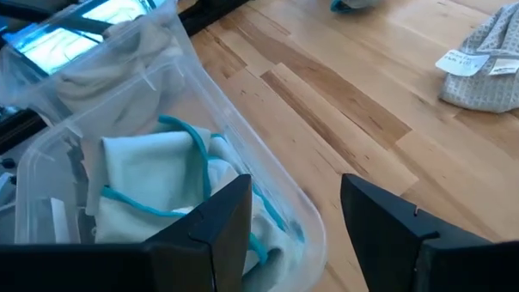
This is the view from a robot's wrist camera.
remaining stroke from the jaw tips to the white tag at pixel <462, 64> (millimeters) = 257
end effector advance needed to reach the light grey waffle-weave microfiber towel at pixel <508, 38> (millimeters) = 276
gripper lateral delta to the light grey waffle-weave microfiber towel at pixel <508, 38> (millimeters) = 284 to the right
lateral move to align with the white tag at pixel <462, 64> (millimeters) = 221 to the right
up-down alignment to the white tag at pixel <462, 64>, tool frame (millimeters) = 21 up
